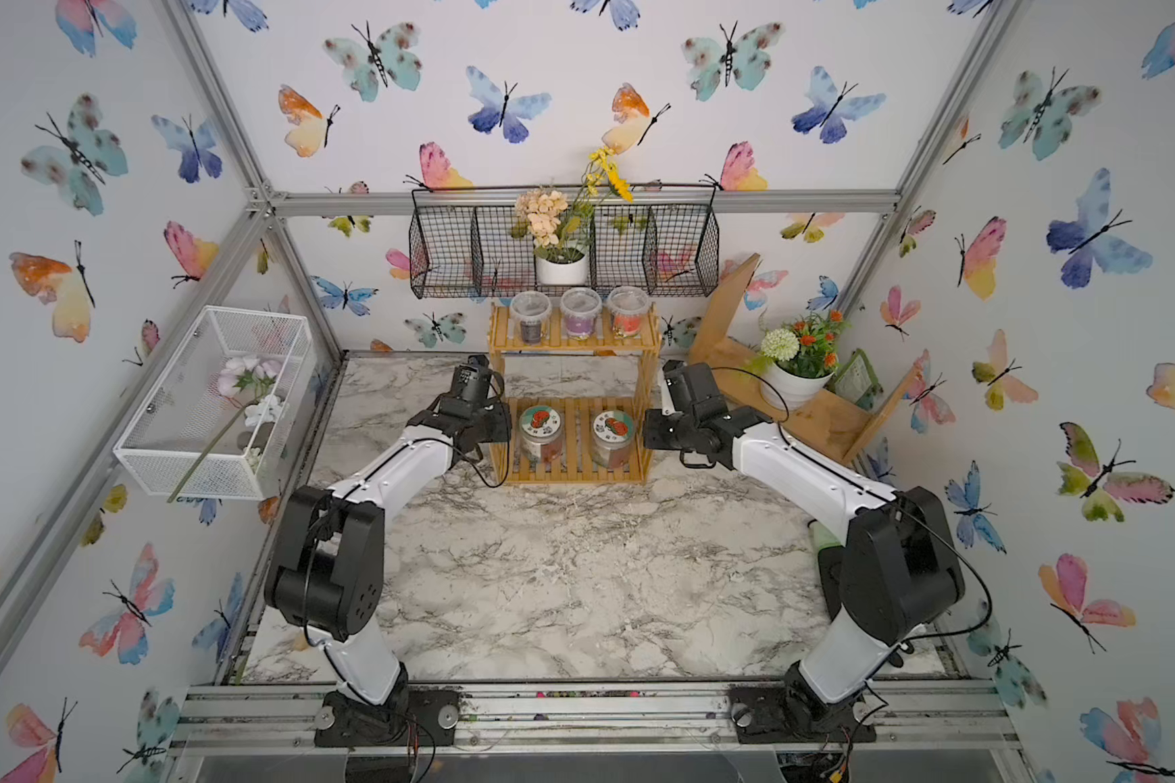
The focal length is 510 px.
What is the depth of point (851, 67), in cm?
81.1
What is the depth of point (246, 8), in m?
0.746
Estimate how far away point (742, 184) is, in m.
0.956
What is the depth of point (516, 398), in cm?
114.1
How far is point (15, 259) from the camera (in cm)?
55.3
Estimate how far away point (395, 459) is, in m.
0.580
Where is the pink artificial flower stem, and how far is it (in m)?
(244, 379), 0.758 m
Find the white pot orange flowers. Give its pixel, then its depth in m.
(796, 366), 0.973 m
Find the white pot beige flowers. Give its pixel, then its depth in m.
(561, 229), 0.883 m
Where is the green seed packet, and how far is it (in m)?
(858, 382), 1.119 m
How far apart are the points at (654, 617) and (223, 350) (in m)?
0.822
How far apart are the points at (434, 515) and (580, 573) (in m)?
0.297
